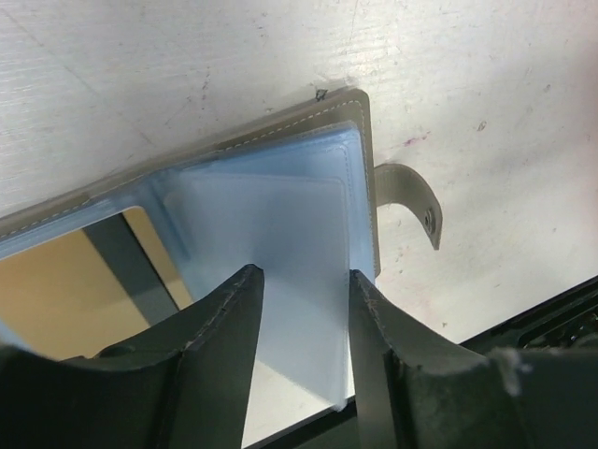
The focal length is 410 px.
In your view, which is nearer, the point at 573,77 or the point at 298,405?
the point at 573,77

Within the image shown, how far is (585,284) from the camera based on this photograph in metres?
0.39

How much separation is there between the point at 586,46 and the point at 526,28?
5.1cm

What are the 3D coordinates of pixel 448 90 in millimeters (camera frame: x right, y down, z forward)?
(66, -58, 174)

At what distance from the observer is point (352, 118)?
0.520 ft

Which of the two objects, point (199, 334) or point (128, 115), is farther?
point (128, 115)

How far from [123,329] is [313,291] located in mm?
73

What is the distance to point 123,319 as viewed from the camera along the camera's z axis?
15.2 centimetres

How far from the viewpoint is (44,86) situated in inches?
4.41

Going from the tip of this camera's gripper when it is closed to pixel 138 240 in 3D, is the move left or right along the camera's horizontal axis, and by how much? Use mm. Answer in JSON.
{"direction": "left", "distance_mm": 55}

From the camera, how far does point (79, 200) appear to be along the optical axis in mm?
132

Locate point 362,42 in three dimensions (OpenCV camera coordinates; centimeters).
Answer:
(2.3, -6.5, 14.4)

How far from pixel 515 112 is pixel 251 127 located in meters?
0.14

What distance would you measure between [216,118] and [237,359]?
0.256ft

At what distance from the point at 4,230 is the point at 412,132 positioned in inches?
6.14

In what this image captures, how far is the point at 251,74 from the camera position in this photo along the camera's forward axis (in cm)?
13.4

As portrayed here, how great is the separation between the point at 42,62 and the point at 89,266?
0.203 feet

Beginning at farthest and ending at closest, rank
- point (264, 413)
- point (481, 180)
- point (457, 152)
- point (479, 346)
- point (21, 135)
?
point (479, 346), point (264, 413), point (481, 180), point (457, 152), point (21, 135)

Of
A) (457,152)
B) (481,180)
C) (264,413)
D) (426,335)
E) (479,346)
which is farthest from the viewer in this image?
(479,346)

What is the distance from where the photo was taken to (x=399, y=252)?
0.22 meters

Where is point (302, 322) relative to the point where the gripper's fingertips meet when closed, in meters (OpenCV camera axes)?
(0.000, 0.019, 0.008)

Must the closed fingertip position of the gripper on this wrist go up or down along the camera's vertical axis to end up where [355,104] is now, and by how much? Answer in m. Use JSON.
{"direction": "up", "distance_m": 0.065}

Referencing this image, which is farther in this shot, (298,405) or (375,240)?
(298,405)

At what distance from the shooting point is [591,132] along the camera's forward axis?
241mm

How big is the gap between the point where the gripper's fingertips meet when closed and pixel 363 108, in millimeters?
70

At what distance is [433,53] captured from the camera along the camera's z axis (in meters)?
0.16

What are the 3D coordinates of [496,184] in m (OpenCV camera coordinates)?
(0.114, -0.023, 0.227)
